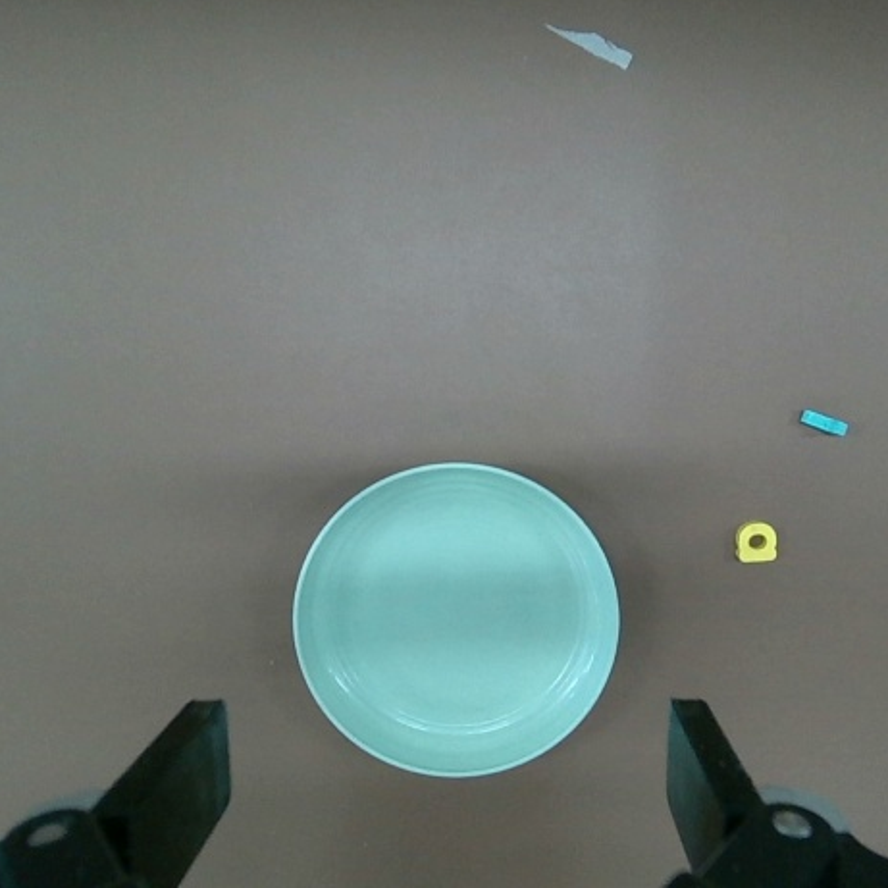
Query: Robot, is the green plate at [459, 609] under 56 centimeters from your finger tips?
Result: Yes.
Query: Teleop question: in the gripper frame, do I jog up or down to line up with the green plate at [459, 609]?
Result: Down.
